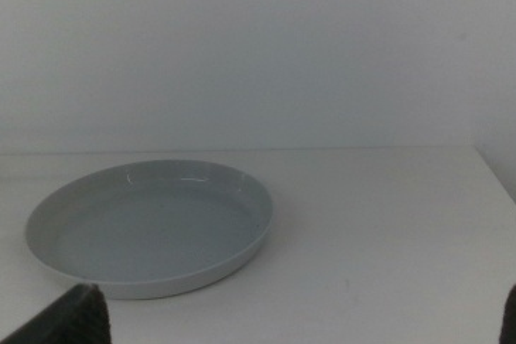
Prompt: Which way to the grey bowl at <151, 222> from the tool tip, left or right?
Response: Left

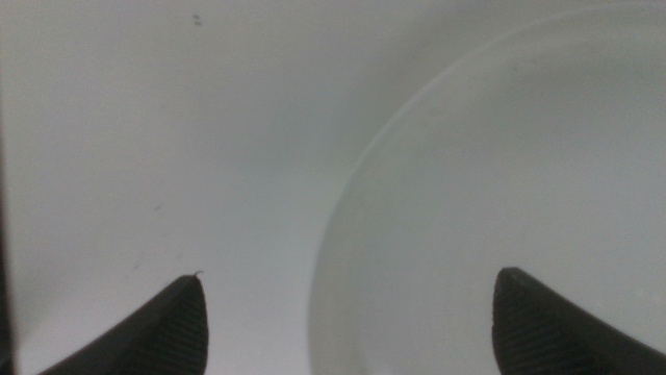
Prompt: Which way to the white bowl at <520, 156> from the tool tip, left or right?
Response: Right

